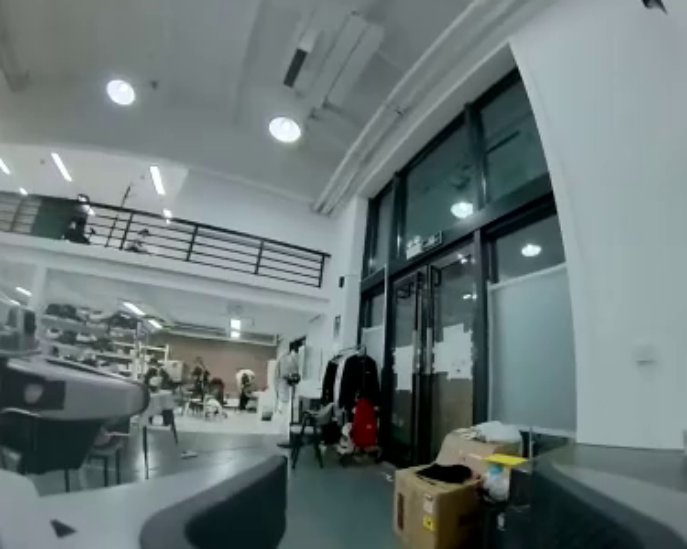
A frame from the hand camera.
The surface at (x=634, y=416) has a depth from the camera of 0.72m.
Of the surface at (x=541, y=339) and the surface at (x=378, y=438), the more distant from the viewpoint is the surface at (x=378, y=438).
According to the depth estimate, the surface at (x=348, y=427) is 3.01m from the camera.
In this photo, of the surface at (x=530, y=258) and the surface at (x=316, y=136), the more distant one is the surface at (x=316, y=136).
